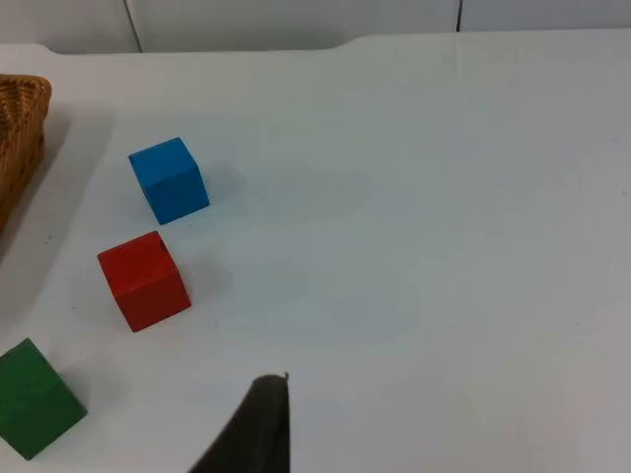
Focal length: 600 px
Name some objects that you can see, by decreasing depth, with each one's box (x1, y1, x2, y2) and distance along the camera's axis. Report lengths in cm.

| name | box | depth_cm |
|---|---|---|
| blue cube | [129, 137, 209, 225] | 52.2 |
| red cube | [98, 232, 190, 332] | 44.8 |
| green cube | [0, 339, 87, 460] | 39.3 |

